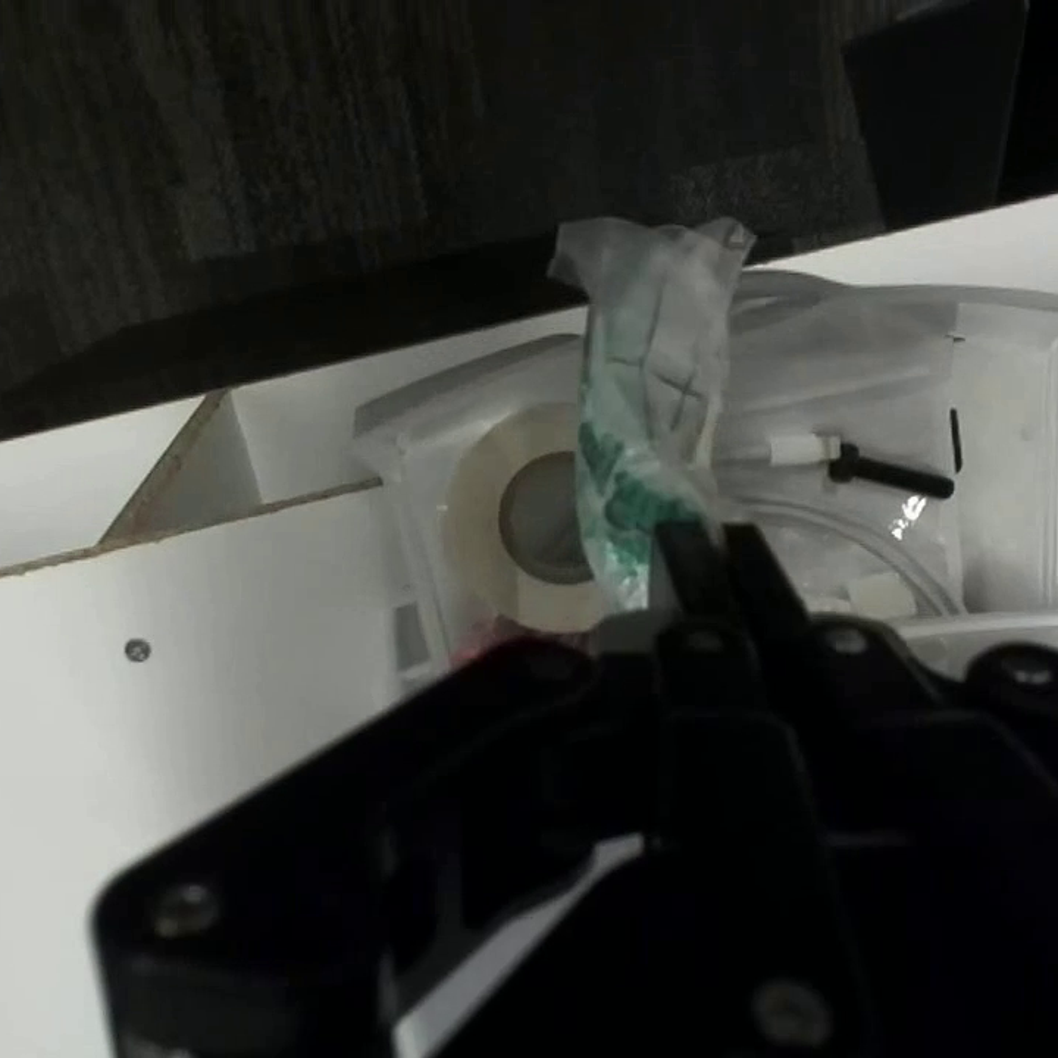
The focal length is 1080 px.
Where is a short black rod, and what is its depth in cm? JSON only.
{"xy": [897, 473], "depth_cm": 27.7}
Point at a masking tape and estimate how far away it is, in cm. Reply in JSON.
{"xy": [481, 516], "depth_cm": 25.2}
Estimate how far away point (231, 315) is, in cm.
96.3
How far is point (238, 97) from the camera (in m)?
1.023
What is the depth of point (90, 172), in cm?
102.6
